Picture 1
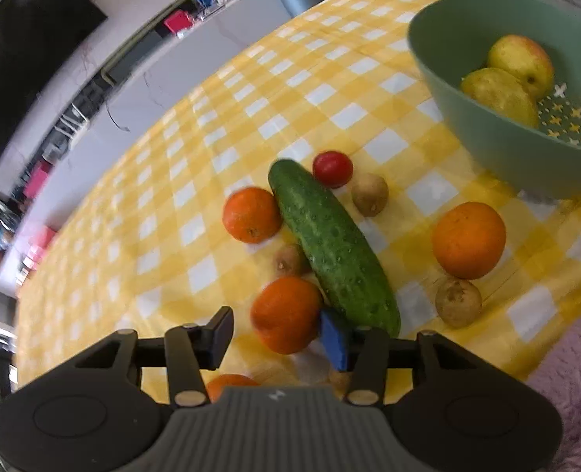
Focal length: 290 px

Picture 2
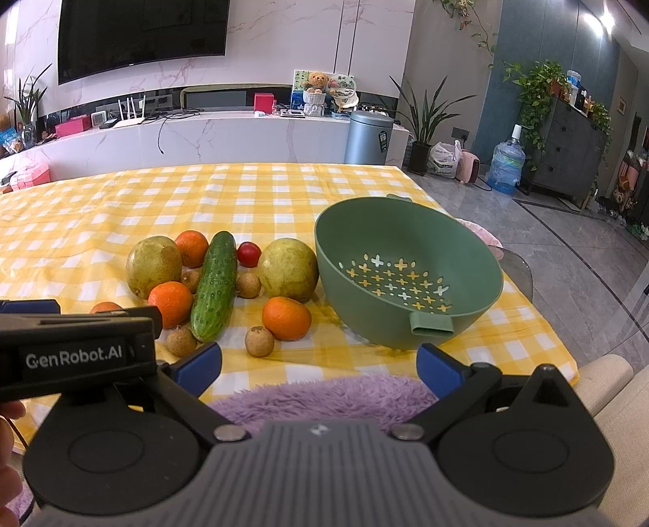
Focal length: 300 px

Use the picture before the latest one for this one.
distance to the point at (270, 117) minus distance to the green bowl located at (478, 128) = 179 millimetres
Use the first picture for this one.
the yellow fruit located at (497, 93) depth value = 127 millimetres
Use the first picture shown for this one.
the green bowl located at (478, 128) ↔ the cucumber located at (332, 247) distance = 102 millimetres
